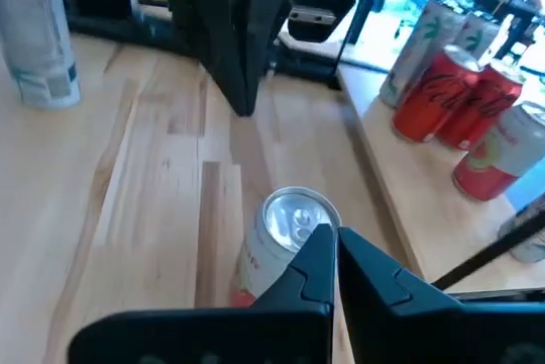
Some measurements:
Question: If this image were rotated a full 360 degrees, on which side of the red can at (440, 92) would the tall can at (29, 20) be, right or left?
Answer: Left.

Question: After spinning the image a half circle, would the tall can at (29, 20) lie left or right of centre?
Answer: Right.

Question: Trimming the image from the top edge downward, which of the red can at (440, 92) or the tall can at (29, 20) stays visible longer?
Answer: The red can.

